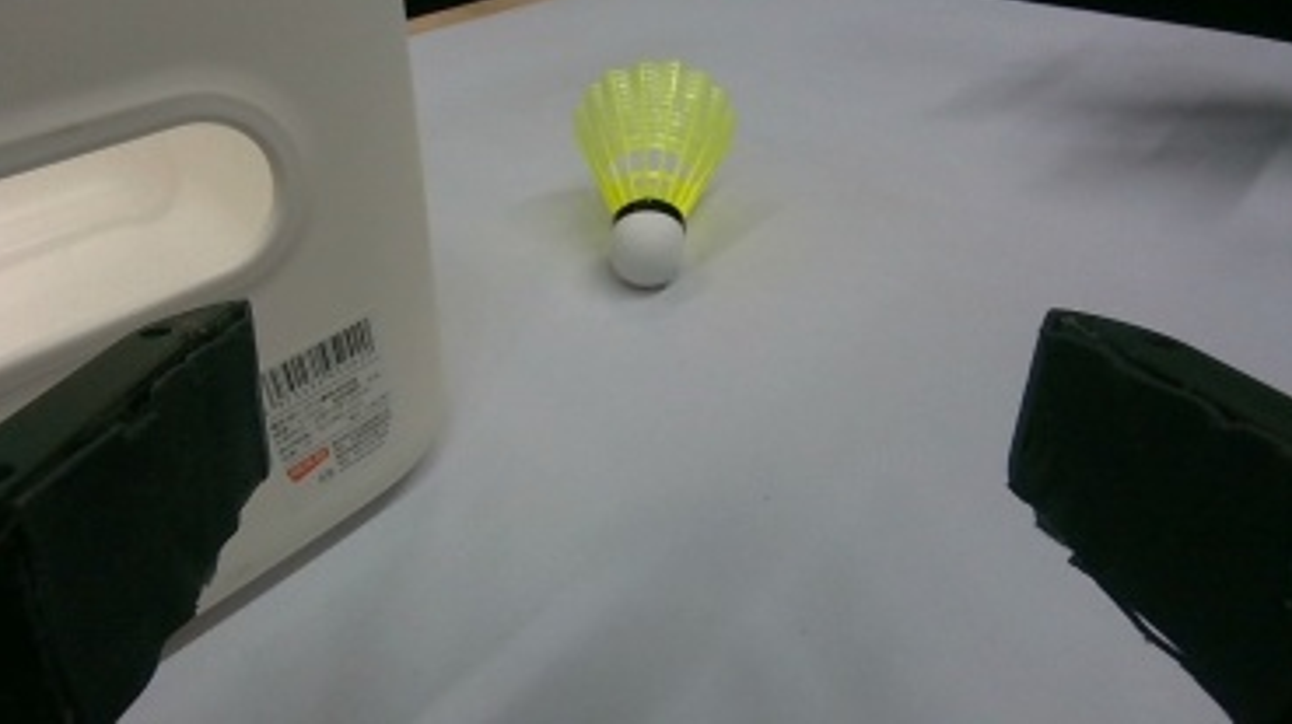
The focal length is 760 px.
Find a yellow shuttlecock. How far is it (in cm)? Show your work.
Location: (656, 120)
Edges: (579, 141), (702, 192)
Apparent size = √((702 − 579)² + (192 − 141)²) = 133 px
Real size ≈ 5.1 cm
Distance from the camera = focal length × real size / apparent size = 760 × 5.1 / 133 = 29.1 cm
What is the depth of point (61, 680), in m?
0.06
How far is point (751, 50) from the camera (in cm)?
48.0
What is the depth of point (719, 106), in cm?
28.9
